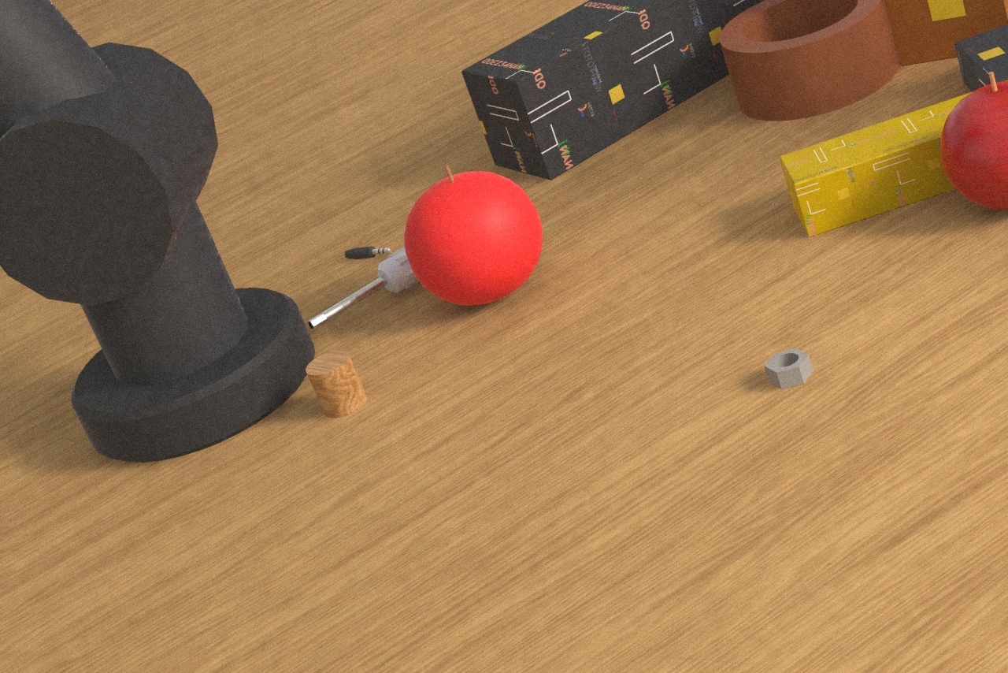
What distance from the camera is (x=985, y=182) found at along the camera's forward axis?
1000 millimetres

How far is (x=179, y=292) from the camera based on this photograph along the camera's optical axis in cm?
108.6

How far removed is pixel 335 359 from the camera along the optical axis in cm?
107.2

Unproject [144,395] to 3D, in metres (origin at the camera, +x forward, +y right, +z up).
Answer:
(1.099, -0.204, -0.033)

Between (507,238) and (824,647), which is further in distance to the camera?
(507,238)

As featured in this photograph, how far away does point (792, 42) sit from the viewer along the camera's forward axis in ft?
3.968

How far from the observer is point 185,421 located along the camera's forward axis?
108.2 cm

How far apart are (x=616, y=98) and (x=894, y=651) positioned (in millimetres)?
613

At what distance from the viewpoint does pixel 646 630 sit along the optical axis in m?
0.810

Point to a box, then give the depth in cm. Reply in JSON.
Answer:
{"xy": [595, 78], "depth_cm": 127.3}

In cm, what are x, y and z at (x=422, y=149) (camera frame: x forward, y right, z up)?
(140.5, -5.9, 13.6)

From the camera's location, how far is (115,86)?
106.2 centimetres

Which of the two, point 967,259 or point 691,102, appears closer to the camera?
point 967,259

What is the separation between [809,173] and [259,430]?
0.339 m

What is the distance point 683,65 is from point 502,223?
27.2 cm

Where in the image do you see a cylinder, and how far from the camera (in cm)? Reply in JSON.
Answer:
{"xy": [336, 384], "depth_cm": 106.5}

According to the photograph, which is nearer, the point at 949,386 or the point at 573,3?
the point at 949,386

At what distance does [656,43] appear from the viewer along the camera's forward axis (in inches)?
50.93

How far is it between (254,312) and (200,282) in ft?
0.204
